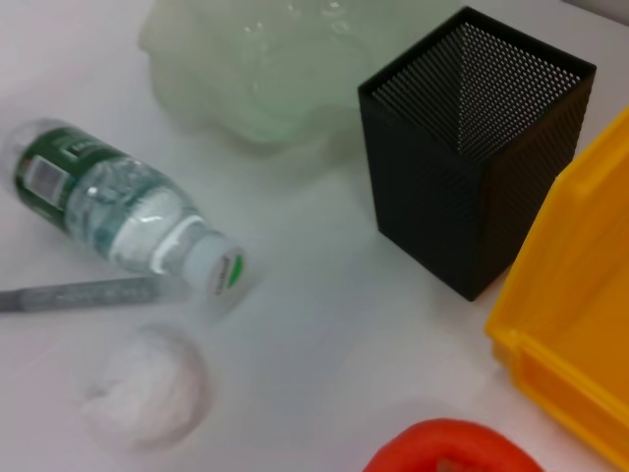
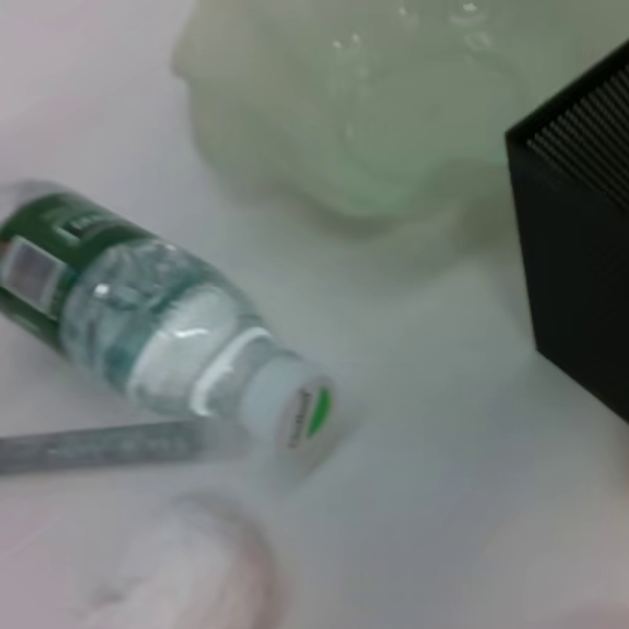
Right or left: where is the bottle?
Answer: left
